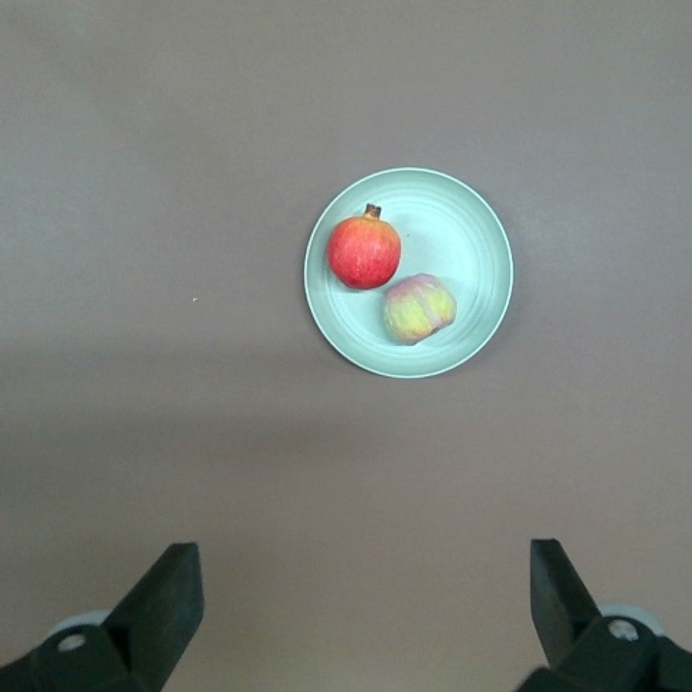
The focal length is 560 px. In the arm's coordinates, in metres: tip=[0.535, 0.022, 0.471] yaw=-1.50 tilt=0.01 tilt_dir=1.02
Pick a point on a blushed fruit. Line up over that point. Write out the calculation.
Blushed fruit: at (365, 248)
Where the gripper would land: (393, 356)
Gap right in the image ≈ -0.024 m
Gap up in the image ≈ 0.115 m
Image right, in the arm's axes = (cos(yaw), sin(yaw)) = (cos(-1.50), sin(-1.50)) = (0.071, -0.997)
Image up, in the arm's axes = (-sin(yaw), cos(yaw)) = (0.997, 0.071)
Move = gap right × image right + gap up × image up = -0.024 × (0.071, -0.997) + 0.115 × (0.997, 0.071) = (0.113, 0.032) m
Target = tip + move = (0.535, 0.022) + (0.113, 0.032) = (0.648, 0.054) m
Distance to move = √(0.113² + 0.032²) = 0.117 m
Lined up already (within 0.02 m)? 0.117 ≥ 0.02, so no
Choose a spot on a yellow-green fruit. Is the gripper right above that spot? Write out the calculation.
Yellow-green fruit: at (420, 306)
Where the gripper would land: (393, 356)
Gap right in the image ≈ 0.029 m
Gap up in the image ≈ 0.057 m
Image right, in the arm's axes = (cos(yaw), sin(yaw)) = (cos(-1.50), sin(-1.50)) = (0.071, -0.997)
Image up, in the arm's axes = (-sin(yaw), cos(yaw)) = (0.997, 0.071)
Move = gap right × image right + gap up × image up = 0.029 × (0.071, -0.997) + 0.057 × (0.997, 0.071) = (0.059, -0.025) m
Target = tip + move = (0.535, 0.022) + (0.059, -0.025) = (0.594, -0.003) m
Distance to move = √(0.059² + (-0.025)²) = 0.064 m
Lined up (within 0.02 m)? 0.064 ≥ 0.02, so no
